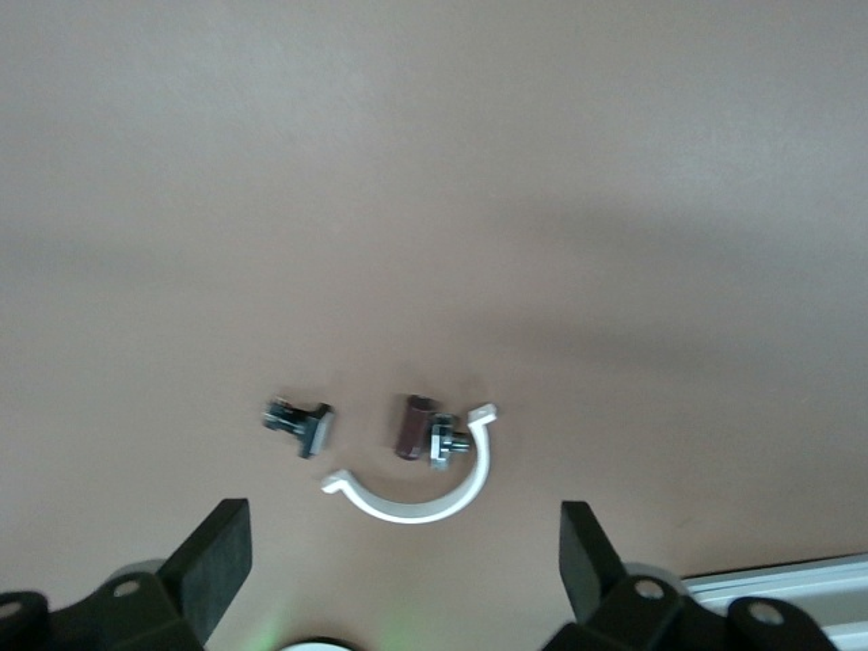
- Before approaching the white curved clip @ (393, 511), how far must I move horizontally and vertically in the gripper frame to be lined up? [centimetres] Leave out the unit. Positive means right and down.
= -3.9, 17.1
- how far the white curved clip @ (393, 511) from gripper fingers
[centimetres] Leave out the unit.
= 43.3
